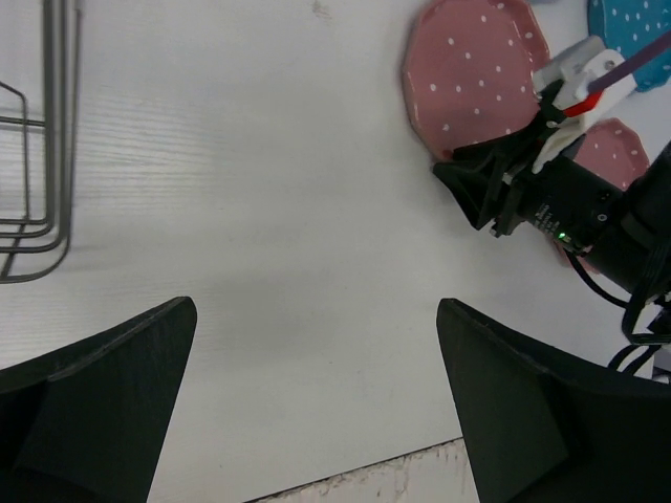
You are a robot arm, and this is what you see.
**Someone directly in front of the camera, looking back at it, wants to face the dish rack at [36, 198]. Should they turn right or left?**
Right

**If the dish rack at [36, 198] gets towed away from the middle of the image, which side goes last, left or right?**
Right

